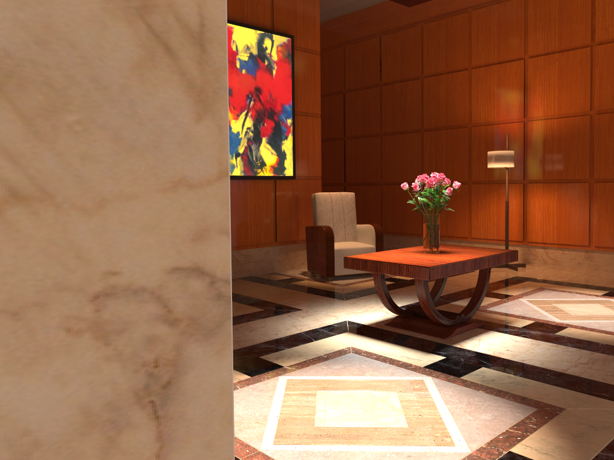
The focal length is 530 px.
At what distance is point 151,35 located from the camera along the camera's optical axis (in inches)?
10.1

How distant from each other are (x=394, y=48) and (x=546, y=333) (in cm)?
579

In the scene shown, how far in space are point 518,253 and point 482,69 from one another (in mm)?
2545

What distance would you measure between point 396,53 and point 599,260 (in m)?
4.21

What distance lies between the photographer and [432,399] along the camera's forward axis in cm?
257

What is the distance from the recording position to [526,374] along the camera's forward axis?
2897 mm

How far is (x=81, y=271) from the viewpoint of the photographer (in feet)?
0.77

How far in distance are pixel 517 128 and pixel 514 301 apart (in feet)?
10.1

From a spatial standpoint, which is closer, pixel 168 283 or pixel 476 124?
pixel 168 283

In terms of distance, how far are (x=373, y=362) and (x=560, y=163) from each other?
464cm

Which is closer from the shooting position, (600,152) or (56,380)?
(56,380)

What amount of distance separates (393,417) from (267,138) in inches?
169

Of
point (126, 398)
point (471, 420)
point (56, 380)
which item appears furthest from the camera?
point (471, 420)

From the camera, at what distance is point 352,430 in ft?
7.37

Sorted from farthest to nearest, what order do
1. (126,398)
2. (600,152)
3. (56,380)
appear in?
1. (600,152)
2. (126,398)
3. (56,380)

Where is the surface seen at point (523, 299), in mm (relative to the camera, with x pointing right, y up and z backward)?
(1948, -816, -4789)

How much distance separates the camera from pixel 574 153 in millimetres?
6435

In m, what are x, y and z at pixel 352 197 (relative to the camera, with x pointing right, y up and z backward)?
(0.55, 0.13, -6.43)

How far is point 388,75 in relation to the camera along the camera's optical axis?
27.8ft

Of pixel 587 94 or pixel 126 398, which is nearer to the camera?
pixel 126 398

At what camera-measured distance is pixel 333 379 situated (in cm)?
285

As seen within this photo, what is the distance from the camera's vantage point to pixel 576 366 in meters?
3.01

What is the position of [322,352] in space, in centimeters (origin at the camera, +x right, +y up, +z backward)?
(10, -90, -332)
